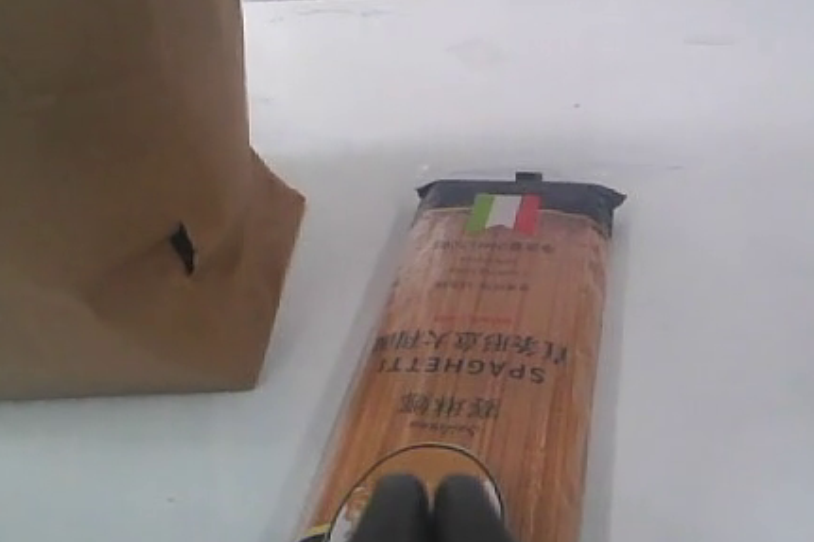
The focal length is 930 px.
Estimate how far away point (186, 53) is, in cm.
31.7
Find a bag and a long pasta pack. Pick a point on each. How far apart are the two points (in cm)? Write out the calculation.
Bag: pixel (50, 216), depth ≈ 30.9 cm
Long pasta pack: pixel (474, 382), depth ≈ 32.2 cm
Gap in the image plane ≈ 15.2 cm
Depth gap = 32.2 - 30.9 = 1.3 cm
Distance = sqrt(gap in the image plane^2 + depth gap^2) = sqrt(15.2^2 + 1.3^2) = 15.3 cm
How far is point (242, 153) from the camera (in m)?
0.379
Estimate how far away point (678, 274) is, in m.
0.398
